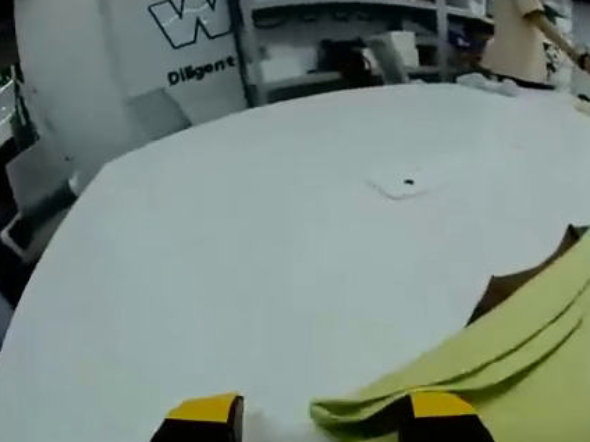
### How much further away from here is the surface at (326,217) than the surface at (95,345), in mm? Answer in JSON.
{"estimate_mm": 80}

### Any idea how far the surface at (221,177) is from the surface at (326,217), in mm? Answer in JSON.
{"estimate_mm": 181}

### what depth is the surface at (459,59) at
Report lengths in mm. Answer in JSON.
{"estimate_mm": 2146}

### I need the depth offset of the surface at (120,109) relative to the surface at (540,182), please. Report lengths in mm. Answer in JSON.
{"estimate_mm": 1447}

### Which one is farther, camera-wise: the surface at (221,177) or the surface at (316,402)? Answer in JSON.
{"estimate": "surface at (221,177)"}

